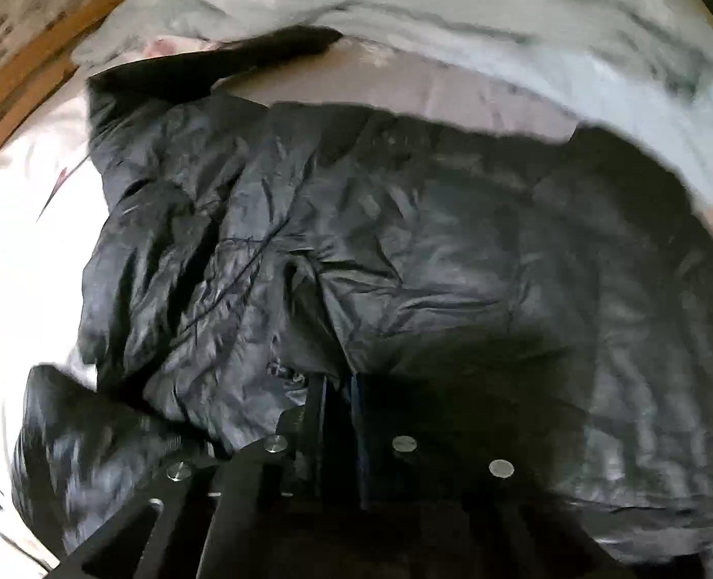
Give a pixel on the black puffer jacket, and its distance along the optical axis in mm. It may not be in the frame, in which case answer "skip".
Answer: (390,264), 135 millimetres
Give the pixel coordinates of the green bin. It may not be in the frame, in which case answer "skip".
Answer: skip
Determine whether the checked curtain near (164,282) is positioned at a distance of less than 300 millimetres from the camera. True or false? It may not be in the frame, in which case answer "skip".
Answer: skip
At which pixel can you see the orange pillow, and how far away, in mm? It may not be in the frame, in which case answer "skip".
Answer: skip
